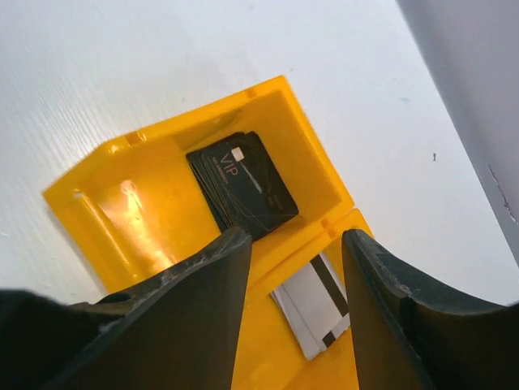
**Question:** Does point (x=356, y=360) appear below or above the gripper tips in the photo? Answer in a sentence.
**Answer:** In the photo, point (x=356, y=360) is below the gripper tips.

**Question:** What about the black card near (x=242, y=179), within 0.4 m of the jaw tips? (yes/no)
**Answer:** yes

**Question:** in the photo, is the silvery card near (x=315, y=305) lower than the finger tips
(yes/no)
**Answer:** Yes.

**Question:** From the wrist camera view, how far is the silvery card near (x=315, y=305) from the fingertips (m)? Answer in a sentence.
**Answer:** The silvery card near (x=315, y=305) is located 0.194 m from the end effector's fingertips.

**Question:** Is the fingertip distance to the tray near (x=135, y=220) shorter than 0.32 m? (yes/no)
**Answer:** yes

